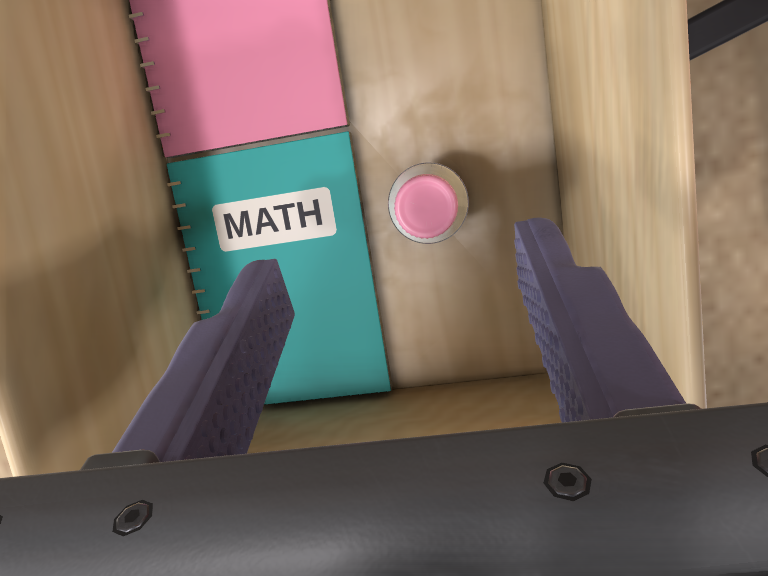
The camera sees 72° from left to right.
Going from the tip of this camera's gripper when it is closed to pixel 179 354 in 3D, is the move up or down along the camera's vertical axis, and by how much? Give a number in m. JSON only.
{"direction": "down", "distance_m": 0.020}

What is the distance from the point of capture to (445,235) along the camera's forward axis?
30.7cm

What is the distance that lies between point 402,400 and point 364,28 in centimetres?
25.9

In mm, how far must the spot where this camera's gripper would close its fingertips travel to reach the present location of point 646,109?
119

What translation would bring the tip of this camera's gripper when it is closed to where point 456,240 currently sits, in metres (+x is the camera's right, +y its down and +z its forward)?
(0.048, -0.029, 0.229)

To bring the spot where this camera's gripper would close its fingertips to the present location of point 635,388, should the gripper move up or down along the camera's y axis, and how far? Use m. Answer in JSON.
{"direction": "down", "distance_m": 0.021}

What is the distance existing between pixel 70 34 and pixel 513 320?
1.091 feet

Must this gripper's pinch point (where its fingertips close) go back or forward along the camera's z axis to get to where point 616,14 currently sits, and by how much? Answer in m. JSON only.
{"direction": "forward", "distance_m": 0.062}

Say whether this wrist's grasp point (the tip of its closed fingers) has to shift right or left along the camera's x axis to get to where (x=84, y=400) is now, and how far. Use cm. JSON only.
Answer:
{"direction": "left", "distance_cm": 16.0}

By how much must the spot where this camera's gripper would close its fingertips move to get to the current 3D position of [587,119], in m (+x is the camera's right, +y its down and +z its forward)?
(0.101, -0.082, 0.123)

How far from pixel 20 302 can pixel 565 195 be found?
31.3cm

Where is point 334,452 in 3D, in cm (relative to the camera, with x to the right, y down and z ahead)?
(-0.6, 2.1, 6.6)

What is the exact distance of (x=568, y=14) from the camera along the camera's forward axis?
28.5 cm

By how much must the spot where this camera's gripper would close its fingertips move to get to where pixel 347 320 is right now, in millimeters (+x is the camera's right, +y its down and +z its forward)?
(-31, 29, 239)

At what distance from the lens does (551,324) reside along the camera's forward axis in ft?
0.342

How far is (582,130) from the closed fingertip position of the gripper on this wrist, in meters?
0.188

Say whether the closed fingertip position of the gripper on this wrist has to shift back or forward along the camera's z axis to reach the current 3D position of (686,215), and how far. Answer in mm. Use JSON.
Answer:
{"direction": "forward", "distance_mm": 31}

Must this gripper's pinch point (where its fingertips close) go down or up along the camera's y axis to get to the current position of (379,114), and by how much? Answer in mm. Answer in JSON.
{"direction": "up", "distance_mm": 115}

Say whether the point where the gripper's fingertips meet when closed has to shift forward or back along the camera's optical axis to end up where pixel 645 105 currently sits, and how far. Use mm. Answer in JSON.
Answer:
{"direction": "forward", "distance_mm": 45}

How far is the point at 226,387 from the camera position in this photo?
0.110m
